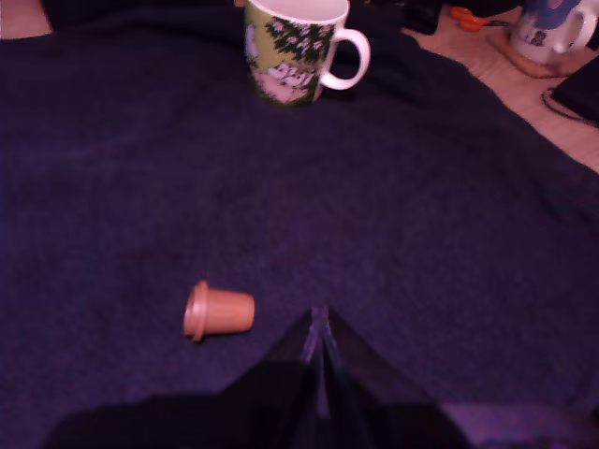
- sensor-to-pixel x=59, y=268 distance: 239 millimeters
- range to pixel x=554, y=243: 315 millimeters
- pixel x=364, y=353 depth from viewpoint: 97 millimeters
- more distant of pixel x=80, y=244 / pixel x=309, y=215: Pixel x=309, y=215
